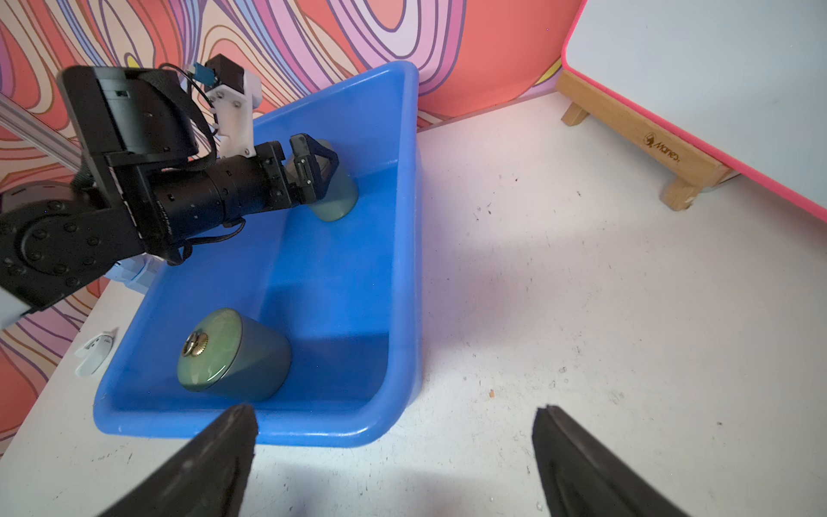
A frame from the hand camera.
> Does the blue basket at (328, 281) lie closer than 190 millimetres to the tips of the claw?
no
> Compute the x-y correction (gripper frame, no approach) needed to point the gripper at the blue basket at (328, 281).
left by 101 millimetres, then down by 118 millimetres
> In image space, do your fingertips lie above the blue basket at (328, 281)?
no
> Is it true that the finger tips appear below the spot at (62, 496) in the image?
no
